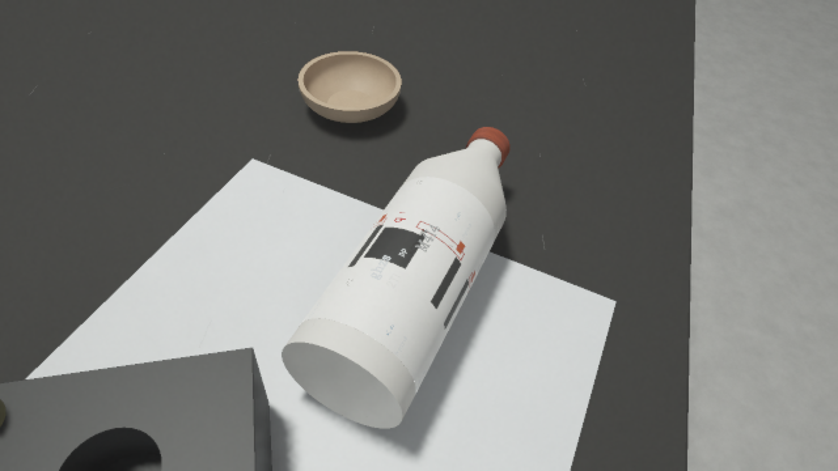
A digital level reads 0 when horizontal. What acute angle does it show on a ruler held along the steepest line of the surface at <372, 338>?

16 degrees

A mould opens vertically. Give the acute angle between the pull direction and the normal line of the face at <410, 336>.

43 degrees

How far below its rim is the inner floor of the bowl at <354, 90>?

1in

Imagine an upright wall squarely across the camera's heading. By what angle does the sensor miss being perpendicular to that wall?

41 degrees

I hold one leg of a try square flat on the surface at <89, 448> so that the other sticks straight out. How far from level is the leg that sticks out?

0 degrees

